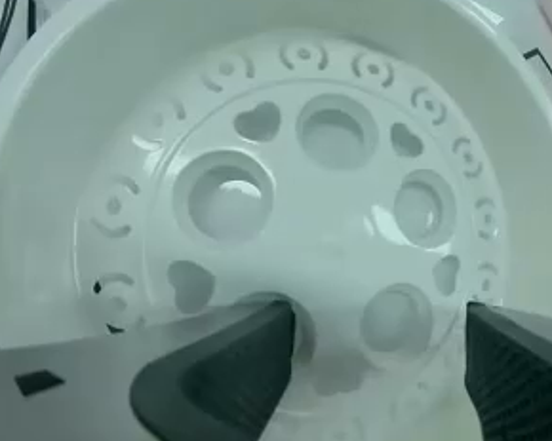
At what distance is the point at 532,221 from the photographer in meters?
0.094

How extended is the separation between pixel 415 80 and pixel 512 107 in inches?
1.79

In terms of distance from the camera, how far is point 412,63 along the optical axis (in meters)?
0.098

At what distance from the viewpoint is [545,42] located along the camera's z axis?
0.431ft

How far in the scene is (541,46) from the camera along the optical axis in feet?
0.431

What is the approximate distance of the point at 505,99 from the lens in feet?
0.284

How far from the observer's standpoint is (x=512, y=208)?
99 millimetres

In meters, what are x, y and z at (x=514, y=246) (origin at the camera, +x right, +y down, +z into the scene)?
(0.104, 0.017, 0.100)

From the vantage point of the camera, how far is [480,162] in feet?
0.333

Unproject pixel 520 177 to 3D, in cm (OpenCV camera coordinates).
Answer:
(10.5, -1.5, 9.4)

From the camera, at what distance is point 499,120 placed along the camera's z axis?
0.092m

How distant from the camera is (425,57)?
0.095 meters

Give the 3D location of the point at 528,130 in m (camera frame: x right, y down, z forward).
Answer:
(0.104, -0.035, 0.085)
